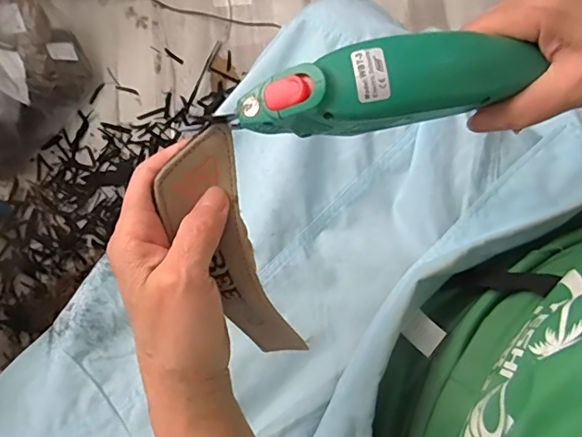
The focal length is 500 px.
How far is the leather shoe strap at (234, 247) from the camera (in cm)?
27.5
